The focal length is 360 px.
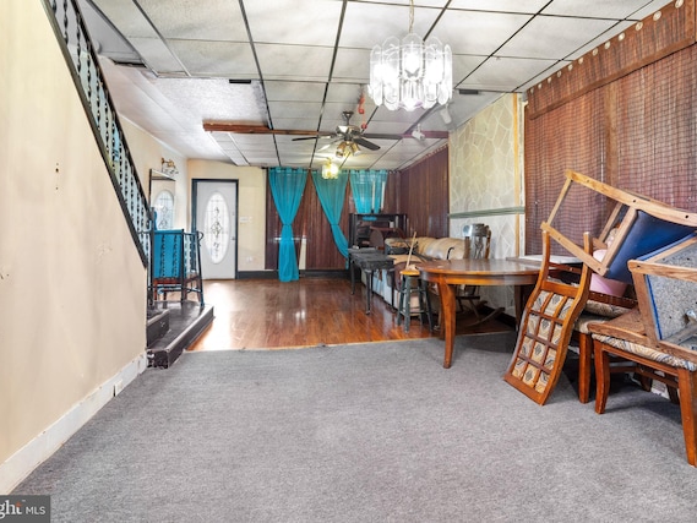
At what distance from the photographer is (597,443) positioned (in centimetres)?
169

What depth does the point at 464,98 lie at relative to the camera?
13.7ft

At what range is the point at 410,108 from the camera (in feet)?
8.91

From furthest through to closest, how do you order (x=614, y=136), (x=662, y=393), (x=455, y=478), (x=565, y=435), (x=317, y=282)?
(x=317, y=282), (x=614, y=136), (x=662, y=393), (x=565, y=435), (x=455, y=478)

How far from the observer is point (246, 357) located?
3.05 meters

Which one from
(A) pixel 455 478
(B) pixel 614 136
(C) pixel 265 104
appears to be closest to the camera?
(A) pixel 455 478

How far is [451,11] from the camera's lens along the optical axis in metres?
2.53

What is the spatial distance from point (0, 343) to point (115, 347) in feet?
3.11

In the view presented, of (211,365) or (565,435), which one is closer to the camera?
(565,435)

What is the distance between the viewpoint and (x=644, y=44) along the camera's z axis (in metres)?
2.52

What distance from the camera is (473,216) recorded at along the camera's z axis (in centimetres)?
486

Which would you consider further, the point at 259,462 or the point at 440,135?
the point at 440,135

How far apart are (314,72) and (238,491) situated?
3.45m

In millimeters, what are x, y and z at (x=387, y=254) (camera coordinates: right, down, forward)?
(614, -114, 5622)

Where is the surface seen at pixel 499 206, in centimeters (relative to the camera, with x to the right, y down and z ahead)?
(178, -65, 424)

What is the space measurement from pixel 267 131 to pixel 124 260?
12.0ft

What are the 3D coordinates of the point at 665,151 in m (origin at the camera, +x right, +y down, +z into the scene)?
(2.09, -0.72, 2.33)

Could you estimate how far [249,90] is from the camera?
414 centimetres

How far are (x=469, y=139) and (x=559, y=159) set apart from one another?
1.74 meters

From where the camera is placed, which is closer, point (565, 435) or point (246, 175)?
point (565, 435)

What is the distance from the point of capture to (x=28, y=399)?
1.55 meters

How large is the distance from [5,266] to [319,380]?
69.6 inches

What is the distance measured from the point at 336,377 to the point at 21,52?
7.71ft
